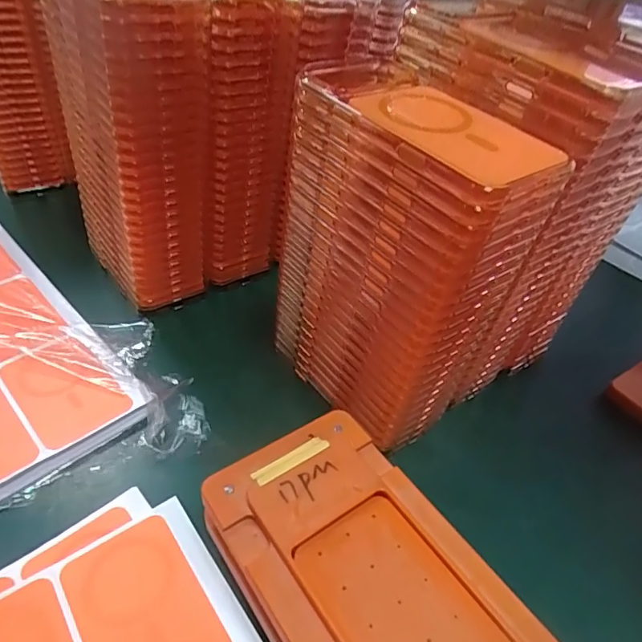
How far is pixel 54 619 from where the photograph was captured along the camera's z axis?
0.300 m

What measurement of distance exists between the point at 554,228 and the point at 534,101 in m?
0.080

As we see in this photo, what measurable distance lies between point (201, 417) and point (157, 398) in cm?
4.2

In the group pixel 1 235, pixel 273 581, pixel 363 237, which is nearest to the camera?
pixel 273 581

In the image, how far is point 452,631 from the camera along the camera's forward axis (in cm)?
25.3

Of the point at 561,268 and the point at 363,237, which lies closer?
the point at 363,237

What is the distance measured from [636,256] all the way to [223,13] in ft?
2.087

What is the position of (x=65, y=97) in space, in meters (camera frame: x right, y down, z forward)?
(-0.233, -0.203, 0.452)

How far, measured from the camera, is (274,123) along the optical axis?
1.529 feet

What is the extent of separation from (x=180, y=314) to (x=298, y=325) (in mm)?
157

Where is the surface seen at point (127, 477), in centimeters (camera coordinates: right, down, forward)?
(-14.5, 11.7, 37.3)

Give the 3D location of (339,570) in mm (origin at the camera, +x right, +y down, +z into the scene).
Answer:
(10, 137, 272)

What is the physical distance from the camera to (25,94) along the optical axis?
1.976ft

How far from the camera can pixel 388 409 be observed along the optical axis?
370mm

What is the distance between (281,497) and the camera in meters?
0.297

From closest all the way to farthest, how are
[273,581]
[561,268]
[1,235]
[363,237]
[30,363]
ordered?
[273,581] < [363,237] < [561,268] < [30,363] < [1,235]

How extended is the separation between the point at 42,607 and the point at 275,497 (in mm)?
159

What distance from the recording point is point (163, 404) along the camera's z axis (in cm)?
40.8

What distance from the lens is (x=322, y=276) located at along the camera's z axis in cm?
37.3

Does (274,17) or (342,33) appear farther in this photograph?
(342,33)

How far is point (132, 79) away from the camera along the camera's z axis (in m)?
0.361

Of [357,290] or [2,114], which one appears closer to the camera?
[357,290]

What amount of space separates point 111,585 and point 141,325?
22.4 centimetres
